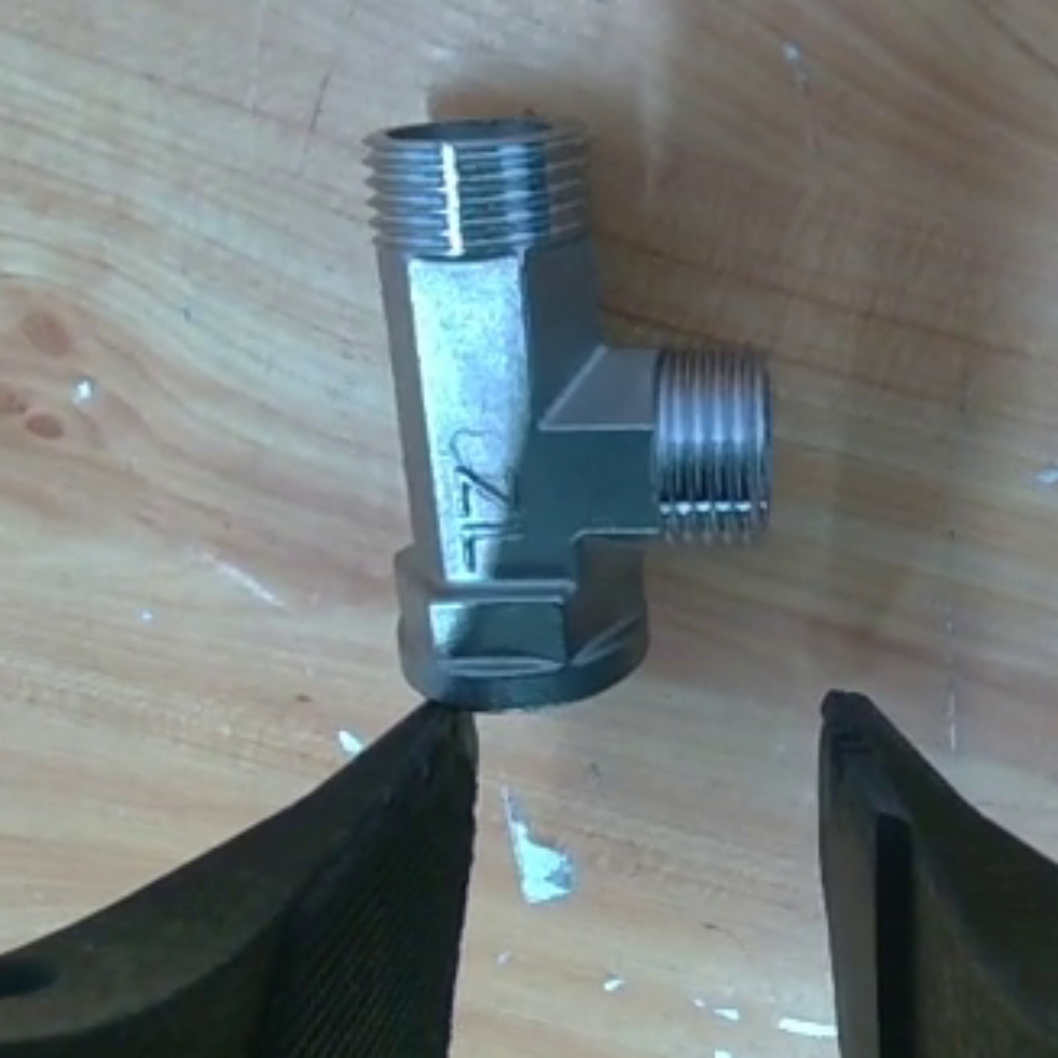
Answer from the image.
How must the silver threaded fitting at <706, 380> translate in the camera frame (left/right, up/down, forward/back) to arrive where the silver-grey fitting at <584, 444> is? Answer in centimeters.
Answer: left: 1 cm / down: 1 cm / back: 0 cm
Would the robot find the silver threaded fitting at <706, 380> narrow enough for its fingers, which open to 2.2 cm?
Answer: yep
